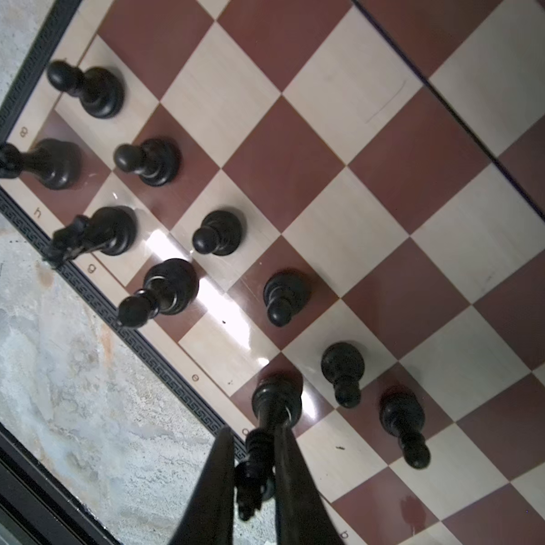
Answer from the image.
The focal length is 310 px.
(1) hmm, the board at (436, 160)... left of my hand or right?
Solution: Measured against the claw, the board at (436, 160) lies right.
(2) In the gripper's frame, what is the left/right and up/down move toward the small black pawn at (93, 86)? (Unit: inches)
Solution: The in-plane displacement from the gripper axis to the small black pawn at (93, 86) amounts to 2.0 inches to the left and 3.6 inches up.
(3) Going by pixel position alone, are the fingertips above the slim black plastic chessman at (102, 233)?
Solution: No.
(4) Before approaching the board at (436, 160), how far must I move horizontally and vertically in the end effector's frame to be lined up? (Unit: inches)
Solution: Aligning the claw with the board at (436, 160) in gripper coordinates takes 2.4 inches to the right and 2.8 inches up.
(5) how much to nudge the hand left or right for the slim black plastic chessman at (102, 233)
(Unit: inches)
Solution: Lining my fingers up with the slim black plastic chessman at (102, 233) takes a sideways move of 2.0 inches to the left.
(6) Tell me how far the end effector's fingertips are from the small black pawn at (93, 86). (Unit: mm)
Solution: Straight-line range from the fingertips to the small black pawn at (93, 86): 119 millimetres.
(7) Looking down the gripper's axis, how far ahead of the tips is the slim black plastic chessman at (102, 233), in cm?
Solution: Along where the gripper points, the separation between its tips and the slim black plastic chessman at (102, 233) is 4.0 centimetres.
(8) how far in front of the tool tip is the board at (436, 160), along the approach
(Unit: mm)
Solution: In the pointing direction, the distance still to close between the jaws and the board at (436, 160) is 40 millimetres.
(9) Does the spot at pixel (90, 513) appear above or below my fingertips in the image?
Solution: The spot at pixel (90, 513) appears below the fingertips in the image.
